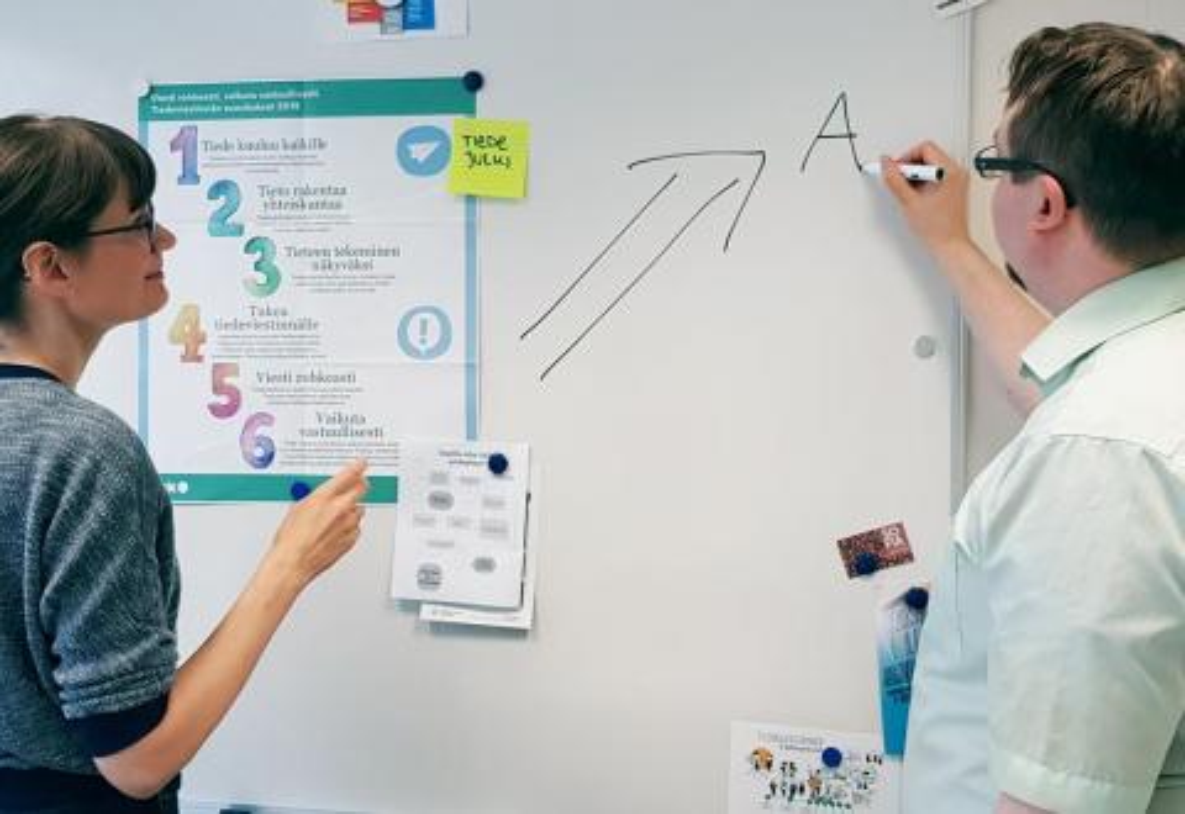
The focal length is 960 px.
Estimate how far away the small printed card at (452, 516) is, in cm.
131.2
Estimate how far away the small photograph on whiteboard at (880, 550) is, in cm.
122.4
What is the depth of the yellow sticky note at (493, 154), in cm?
128.1
